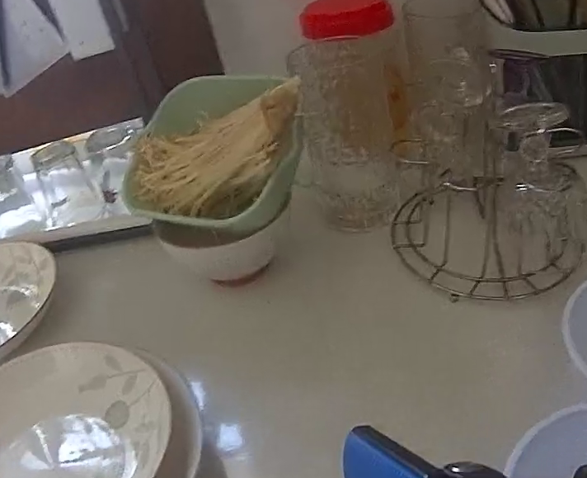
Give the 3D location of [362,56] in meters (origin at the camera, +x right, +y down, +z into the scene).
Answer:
(0.065, -0.161, 0.524)

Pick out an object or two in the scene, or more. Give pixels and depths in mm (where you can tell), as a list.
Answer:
- wire glass stand [490,224]
- red-lidded jar [346,108]: 511 mm

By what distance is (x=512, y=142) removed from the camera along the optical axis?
42.4 centimetres

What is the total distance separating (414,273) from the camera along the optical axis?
48.1 centimetres

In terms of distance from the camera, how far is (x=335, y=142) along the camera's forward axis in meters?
0.526

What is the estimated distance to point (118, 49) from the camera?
481mm

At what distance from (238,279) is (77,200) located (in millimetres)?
240

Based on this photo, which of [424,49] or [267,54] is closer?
[424,49]

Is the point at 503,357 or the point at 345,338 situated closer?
the point at 503,357

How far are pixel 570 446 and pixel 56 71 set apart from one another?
1.774ft

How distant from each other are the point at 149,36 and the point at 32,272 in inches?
10.06

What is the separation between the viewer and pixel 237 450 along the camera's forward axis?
1.225ft

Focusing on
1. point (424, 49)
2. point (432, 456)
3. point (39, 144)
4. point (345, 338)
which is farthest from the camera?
point (39, 144)

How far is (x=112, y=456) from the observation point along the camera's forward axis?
366mm

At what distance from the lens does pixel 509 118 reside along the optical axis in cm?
40.7

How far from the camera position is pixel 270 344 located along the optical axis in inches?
17.58

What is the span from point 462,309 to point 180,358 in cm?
21.5

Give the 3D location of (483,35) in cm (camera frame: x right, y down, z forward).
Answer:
(18.3, -18.7, 52.8)
